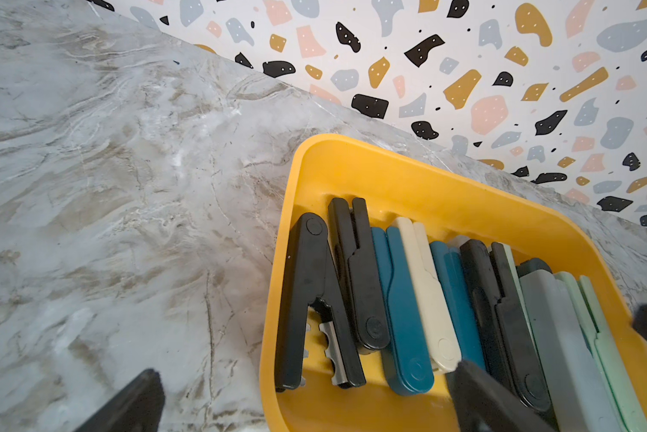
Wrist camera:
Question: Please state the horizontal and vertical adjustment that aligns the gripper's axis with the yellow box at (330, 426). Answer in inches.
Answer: 0.8 inches right and 5.3 inches down

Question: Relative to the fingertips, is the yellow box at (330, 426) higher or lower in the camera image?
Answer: lower

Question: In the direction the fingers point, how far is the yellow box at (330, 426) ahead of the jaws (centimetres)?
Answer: 6.2 centimetres

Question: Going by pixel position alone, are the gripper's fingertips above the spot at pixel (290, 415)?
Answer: yes

